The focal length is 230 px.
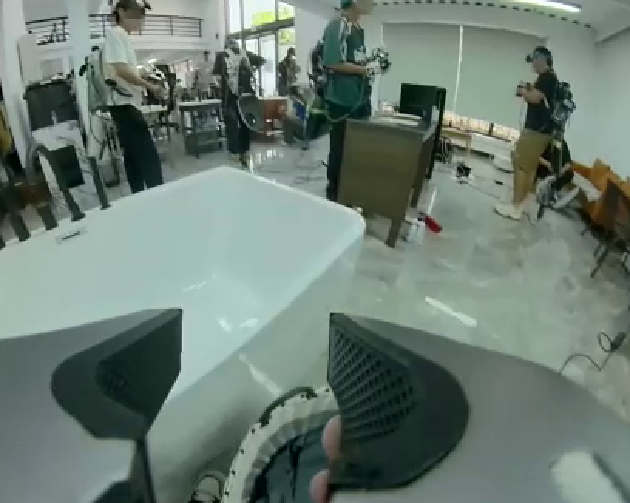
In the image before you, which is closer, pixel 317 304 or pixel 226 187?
pixel 317 304

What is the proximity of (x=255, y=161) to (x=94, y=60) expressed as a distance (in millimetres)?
2150

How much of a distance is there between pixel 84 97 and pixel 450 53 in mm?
6072

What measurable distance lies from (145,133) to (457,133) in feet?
16.472

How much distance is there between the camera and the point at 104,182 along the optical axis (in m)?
1.768

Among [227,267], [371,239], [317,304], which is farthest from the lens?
[371,239]

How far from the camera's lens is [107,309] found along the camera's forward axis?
0.650m

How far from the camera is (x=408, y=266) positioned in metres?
1.470

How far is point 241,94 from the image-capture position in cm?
219.4

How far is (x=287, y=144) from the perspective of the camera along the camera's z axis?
11.660 ft

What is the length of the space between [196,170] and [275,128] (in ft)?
6.902

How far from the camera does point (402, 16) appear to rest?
3207mm

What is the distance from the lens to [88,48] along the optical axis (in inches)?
40.04

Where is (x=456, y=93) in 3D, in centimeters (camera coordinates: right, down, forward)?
(307.8, -296.9, 391.2)

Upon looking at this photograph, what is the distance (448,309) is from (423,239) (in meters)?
0.632

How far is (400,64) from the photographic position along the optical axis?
3993 mm

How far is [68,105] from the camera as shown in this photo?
1.300 meters

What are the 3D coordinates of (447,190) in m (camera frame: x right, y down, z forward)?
(1.531, -0.626, 2.555)

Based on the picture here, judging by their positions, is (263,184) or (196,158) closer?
(263,184)

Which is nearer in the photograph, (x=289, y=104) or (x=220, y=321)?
(x=220, y=321)

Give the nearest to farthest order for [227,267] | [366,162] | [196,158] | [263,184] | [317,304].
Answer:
[317,304]
[263,184]
[227,267]
[366,162]
[196,158]

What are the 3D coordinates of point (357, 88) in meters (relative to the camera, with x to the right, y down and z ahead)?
(0.338, -1.060, 1.347)

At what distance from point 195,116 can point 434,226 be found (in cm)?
299.2
